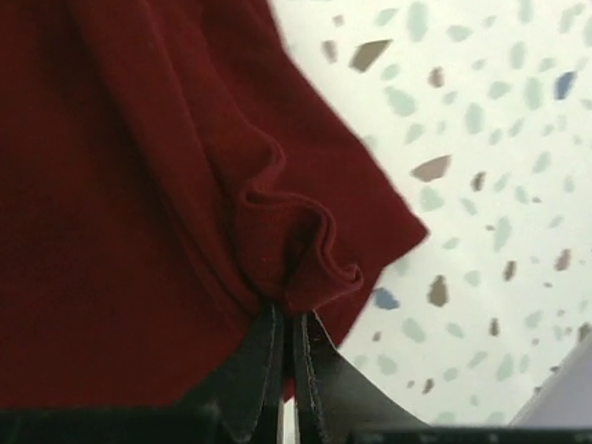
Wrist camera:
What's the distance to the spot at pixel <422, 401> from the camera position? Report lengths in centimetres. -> Looks like 33.1 centimetres.
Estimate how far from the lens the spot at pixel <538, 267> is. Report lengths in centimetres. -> 36.2 centimetres.
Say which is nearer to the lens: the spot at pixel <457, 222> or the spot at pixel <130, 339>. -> That's the spot at pixel <130, 339>.
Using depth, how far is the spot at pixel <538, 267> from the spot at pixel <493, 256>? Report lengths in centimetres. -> Approximately 4.3 centimetres.
